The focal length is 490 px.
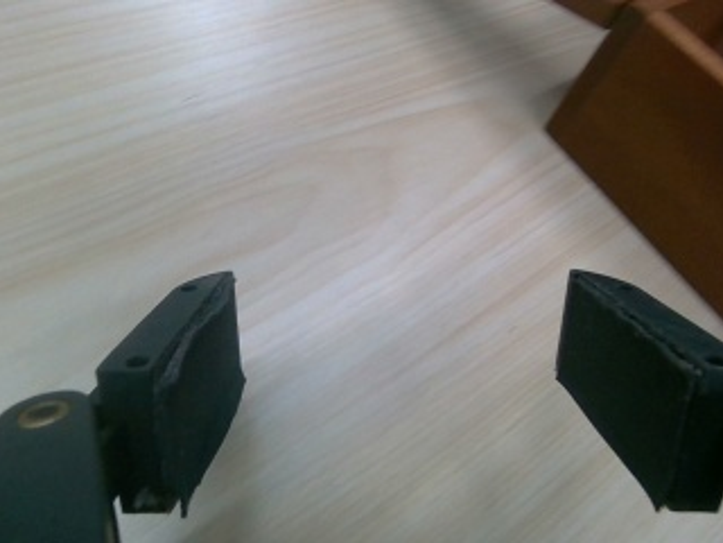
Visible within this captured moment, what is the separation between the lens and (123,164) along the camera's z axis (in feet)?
0.482

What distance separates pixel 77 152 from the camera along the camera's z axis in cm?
14.6

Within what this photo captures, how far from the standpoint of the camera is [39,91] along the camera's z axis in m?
0.154

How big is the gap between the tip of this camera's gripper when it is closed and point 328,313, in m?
0.029

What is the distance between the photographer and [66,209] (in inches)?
5.40

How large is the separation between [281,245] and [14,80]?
103 millimetres

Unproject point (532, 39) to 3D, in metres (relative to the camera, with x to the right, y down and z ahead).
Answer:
(0.072, -0.099, 0.209)

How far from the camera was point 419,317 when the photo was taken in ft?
0.461

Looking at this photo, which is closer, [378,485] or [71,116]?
[378,485]

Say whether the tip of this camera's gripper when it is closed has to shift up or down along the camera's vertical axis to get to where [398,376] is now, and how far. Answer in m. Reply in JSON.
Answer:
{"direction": "down", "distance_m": 0.021}

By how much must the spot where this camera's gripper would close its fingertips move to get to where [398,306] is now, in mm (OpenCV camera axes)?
(3, 2, 27)

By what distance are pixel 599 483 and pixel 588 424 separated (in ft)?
0.049

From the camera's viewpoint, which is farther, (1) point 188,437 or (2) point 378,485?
(2) point 378,485

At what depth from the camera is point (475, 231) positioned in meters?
0.158

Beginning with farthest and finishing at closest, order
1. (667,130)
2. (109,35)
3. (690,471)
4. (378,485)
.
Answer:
(109,35) → (667,130) → (378,485) → (690,471)

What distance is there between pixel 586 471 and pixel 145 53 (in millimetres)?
190

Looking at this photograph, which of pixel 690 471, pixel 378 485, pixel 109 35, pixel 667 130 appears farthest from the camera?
pixel 109 35

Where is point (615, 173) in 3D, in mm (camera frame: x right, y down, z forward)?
(85, -33, 164)

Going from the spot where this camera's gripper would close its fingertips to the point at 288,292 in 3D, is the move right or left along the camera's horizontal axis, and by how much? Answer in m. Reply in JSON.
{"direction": "left", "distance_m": 0.028}

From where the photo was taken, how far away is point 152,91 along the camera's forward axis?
6.35 inches

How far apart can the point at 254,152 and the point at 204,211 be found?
0.027 meters

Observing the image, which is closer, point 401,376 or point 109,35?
point 401,376

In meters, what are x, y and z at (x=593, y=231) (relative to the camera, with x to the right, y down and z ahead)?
(0.077, -0.013, 0.165)

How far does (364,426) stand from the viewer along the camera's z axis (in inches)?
4.88

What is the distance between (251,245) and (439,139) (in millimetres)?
78

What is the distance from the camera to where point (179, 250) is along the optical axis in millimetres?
137
